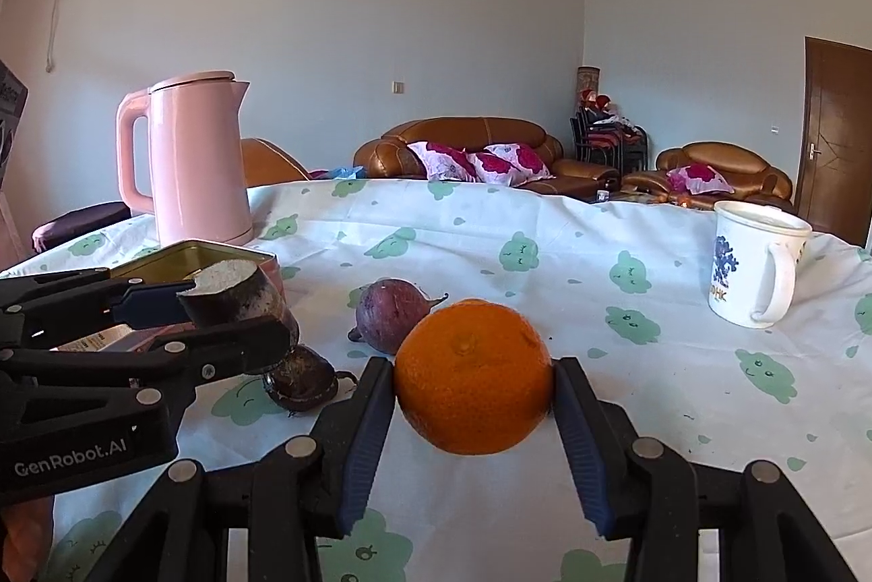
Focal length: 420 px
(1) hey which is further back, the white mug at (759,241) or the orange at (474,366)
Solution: The white mug
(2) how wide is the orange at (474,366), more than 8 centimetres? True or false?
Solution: False
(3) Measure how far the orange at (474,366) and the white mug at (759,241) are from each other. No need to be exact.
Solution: 0.29 metres
